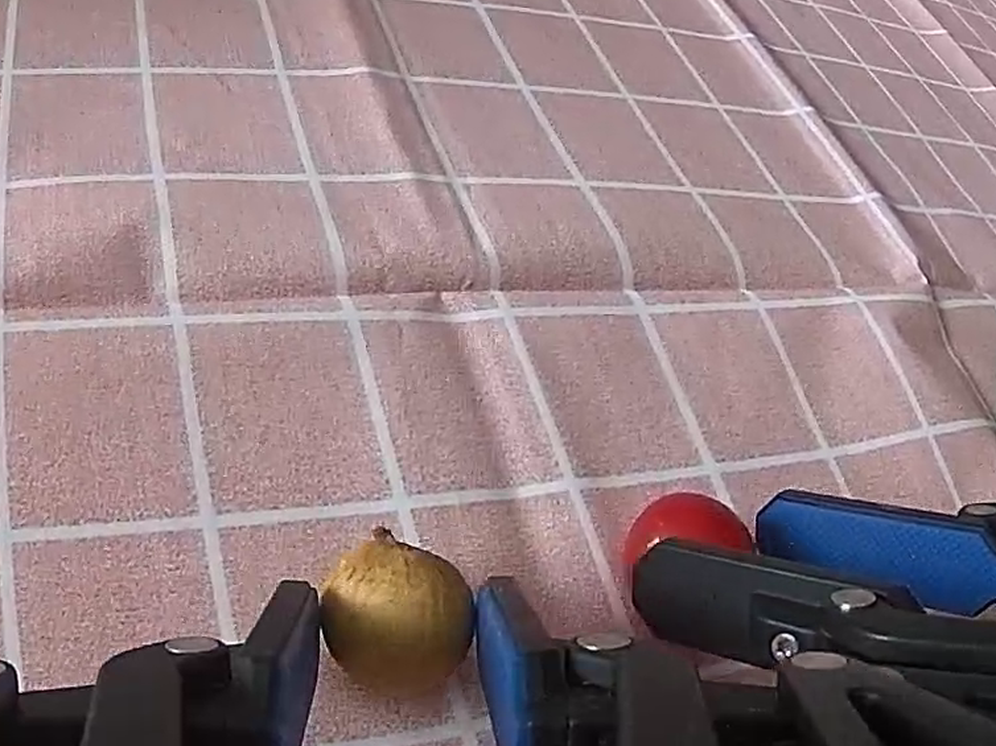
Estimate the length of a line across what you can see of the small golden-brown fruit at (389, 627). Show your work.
Physical size: about 2.5 cm
Edges: (359, 685), (430, 552)
Size in the image = sqrt((430 - 359)^2 + (685 - 552)^2) = 151 px
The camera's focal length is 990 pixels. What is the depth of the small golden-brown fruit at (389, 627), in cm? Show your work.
Depth = focal length * physical size / size in the image = 990 * 2.5 / 151 = 16.4 cm
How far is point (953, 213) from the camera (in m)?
0.337
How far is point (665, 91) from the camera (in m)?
0.325
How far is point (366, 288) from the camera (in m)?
0.230
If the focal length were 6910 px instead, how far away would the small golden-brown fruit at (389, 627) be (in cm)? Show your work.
Depth = focal length * physical size / size in the image = 6910 * 2.5 / 151 = 114.4 cm
